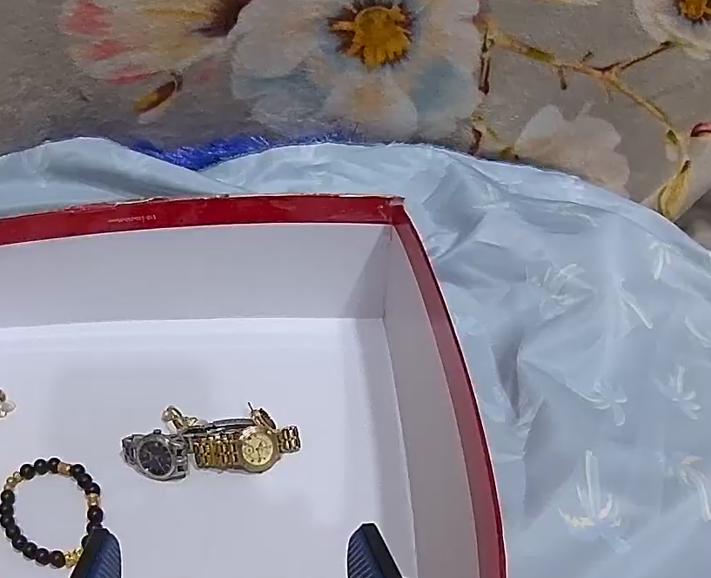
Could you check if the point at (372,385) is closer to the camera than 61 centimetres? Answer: Yes.
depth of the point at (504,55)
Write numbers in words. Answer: Forty-four centimetres.
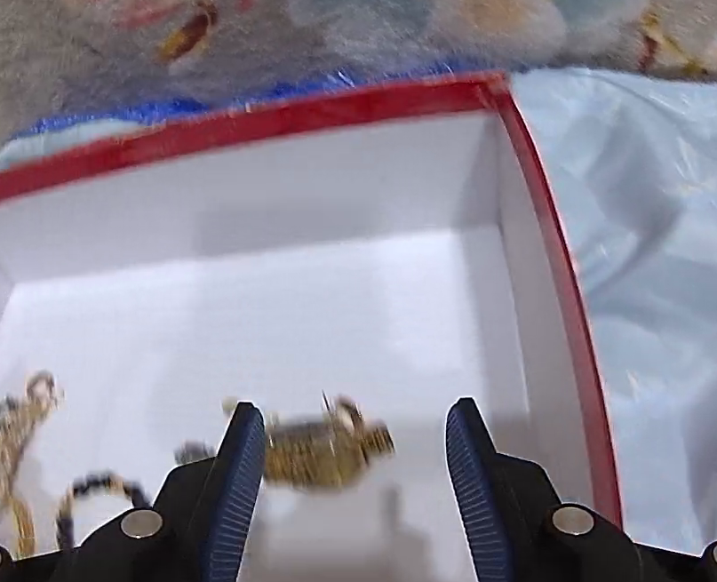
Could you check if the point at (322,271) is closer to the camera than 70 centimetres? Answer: Yes.
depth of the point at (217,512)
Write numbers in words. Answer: Eight centimetres.
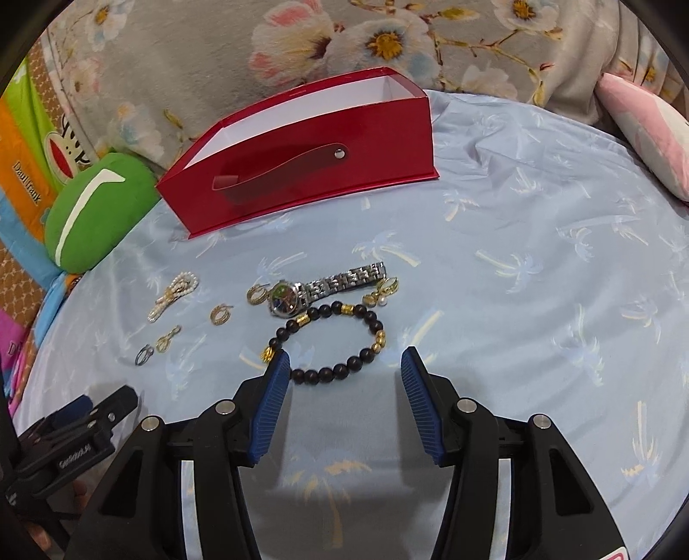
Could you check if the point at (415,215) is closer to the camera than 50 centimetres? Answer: Yes.
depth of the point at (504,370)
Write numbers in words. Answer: Twelve centimetres.
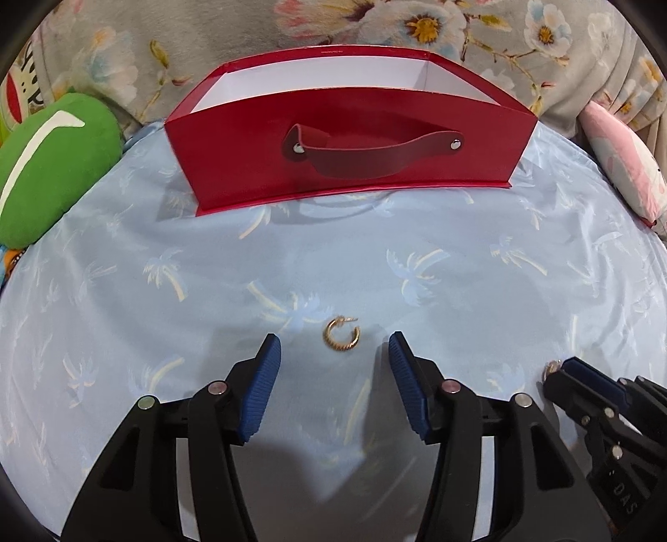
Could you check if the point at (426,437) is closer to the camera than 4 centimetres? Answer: No.
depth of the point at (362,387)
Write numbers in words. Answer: Eleven centimetres.
